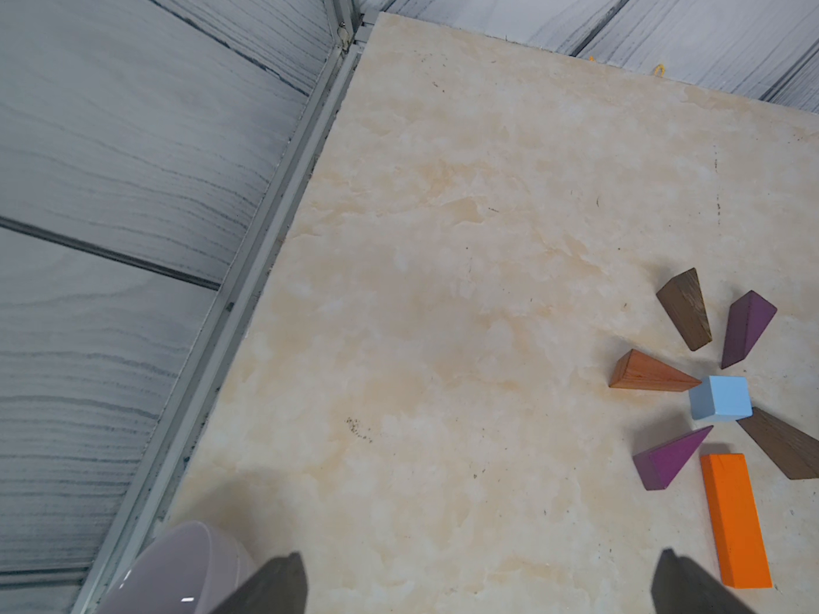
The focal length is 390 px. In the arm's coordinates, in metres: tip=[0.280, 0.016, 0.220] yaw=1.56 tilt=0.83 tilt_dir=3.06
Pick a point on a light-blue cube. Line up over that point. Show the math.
Light-blue cube: pixel (718, 397)
Where the gripper would land: (448, 526)
Gap right in the image ≈ 0.206 m
Gap up in the image ≈ 0.085 m
Image right, in the arm's axes = (cos(yaw), sin(yaw)) = (cos(1.56), sin(1.56)) = (0.011, 1.000)
Image up, in the arm's axes = (-sin(yaw), cos(yaw)) = (-1.000, 0.011)
Move = gap right × image right + gap up × image up = 0.206 × (0.011, 1.000) + 0.085 × (-1.000, 0.011) = (-0.083, 0.207) m
New position = tip + move = (0.280, 0.016) + (-0.083, 0.207) = (0.197, 0.223) m
Length of the move = √((-0.083)² + 0.207²) = 0.223 m
Lined up already (within 0.02 m)? 0.223 ≥ 0.02, so no
